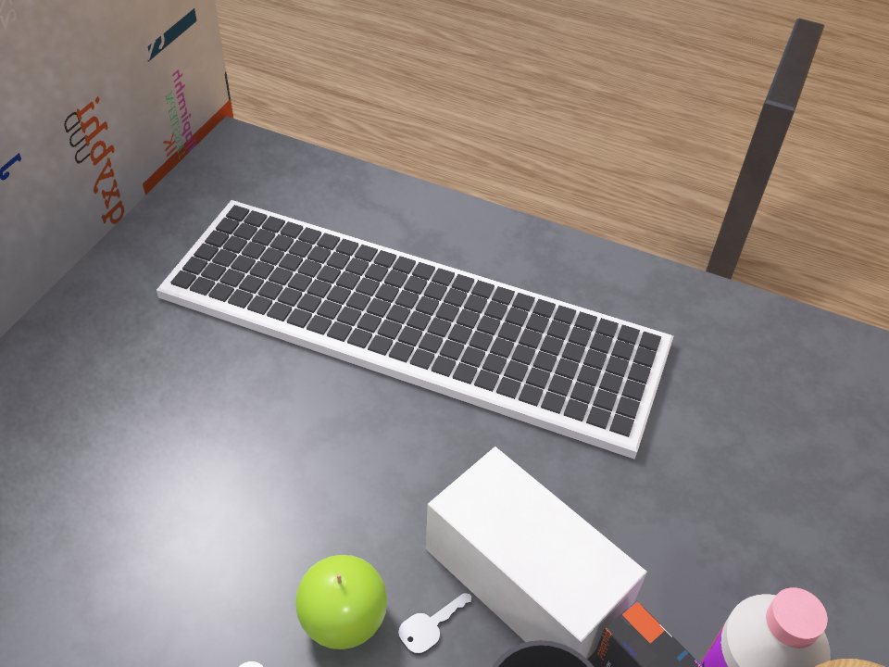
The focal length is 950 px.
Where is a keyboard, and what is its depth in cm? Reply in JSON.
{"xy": [427, 324], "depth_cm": 81.4}
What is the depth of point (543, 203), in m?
2.085
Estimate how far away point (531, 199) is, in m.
2.092
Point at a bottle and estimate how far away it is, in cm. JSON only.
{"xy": [772, 633], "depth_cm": 53.3}
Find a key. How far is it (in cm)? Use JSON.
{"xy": [428, 626], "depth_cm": 64.9}
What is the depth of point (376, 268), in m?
0.852
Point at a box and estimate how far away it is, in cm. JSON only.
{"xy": [530, 555], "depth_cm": 61.9}
